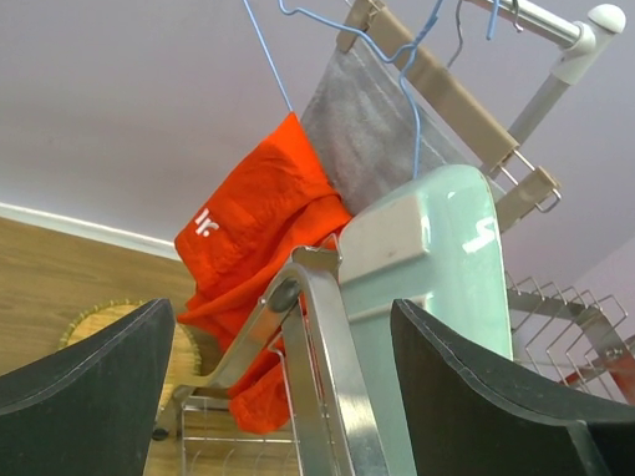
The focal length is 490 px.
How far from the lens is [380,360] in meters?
0.279

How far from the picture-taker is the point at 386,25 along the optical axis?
0.453m

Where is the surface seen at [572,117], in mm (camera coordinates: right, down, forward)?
(375, -177, 732)

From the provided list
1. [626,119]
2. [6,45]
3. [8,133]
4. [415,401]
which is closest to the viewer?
[415,401]

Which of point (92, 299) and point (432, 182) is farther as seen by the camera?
point (92, 299)

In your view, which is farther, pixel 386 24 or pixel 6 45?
pixel 6 45

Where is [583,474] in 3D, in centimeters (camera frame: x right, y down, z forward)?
(2.9, 2.5, 5.2)

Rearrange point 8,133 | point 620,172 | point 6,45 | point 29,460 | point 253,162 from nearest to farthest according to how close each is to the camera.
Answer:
point 29,460 → point 253,162 → point 6,45 → point 8,133 → point 620,172

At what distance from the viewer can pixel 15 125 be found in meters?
0.637

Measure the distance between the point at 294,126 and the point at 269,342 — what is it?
248mm

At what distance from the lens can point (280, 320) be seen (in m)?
0.337

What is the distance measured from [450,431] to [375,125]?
40.5 cm

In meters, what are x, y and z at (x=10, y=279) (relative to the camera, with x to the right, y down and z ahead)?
(-0.411, 0.056, 0.632)

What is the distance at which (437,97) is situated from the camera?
1.385ft

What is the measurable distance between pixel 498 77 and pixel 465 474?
67.9cm

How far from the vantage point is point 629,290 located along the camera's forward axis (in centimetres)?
91.0

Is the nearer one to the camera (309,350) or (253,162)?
(309,350)

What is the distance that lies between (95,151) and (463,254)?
1.931ft

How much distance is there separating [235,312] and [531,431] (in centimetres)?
49.4

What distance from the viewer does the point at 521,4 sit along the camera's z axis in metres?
0.376

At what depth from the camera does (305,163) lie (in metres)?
0.500

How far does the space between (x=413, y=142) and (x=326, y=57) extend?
24.5cm

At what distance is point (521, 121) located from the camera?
47.7 centimetres
